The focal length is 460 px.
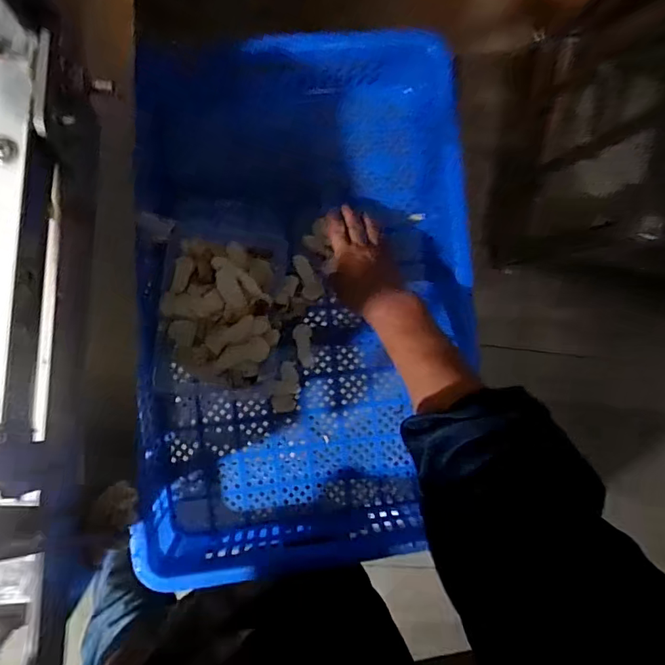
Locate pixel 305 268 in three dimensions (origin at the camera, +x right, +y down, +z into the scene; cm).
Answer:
(-3.5, -8.3, 59.9)

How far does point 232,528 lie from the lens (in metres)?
0.61

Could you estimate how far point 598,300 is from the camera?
129.5 cm

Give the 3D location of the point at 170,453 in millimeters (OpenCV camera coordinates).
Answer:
(-212, 158, 604)

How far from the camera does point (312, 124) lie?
58.2 centimetres

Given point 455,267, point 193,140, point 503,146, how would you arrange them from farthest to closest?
point 503,146, point 193,140, point 455,267

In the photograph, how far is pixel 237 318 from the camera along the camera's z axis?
0.55 metres

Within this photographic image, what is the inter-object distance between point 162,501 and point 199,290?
267 mm

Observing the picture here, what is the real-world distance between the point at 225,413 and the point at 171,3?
3.819 feet

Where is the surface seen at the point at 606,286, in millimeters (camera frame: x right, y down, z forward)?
(744, -123, 1249)

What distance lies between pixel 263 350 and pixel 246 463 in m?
0.16

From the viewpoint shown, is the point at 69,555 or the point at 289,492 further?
the point at 289,492

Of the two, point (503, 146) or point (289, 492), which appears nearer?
point (289, 492)

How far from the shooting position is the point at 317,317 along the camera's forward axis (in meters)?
0.61

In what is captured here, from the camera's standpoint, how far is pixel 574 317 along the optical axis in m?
1.39

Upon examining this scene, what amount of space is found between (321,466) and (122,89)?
0.48 meters

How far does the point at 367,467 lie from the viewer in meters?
0.62

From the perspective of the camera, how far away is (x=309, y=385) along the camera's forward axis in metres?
0.61

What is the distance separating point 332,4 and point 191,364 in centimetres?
105.9

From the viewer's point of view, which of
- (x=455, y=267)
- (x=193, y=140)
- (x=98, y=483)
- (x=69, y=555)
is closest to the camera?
(x=69, y=555)

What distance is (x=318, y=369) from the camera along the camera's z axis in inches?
24.14

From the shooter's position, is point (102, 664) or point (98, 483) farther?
point (102, 664)

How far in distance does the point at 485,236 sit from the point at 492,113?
0.29 meters
